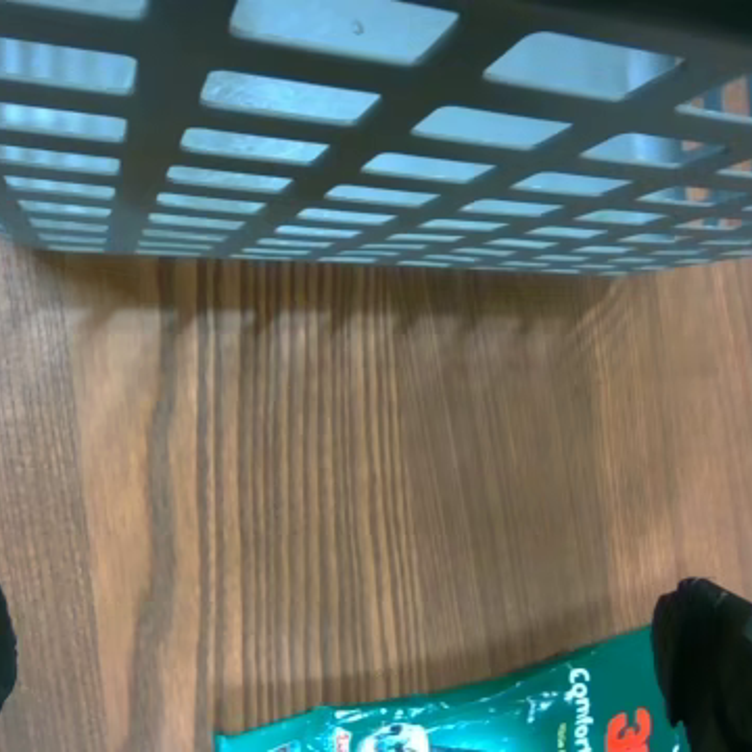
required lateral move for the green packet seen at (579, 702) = right
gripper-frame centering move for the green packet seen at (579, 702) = right 4.8 in; down 9.0 in
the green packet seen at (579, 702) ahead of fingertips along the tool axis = 6.6 in
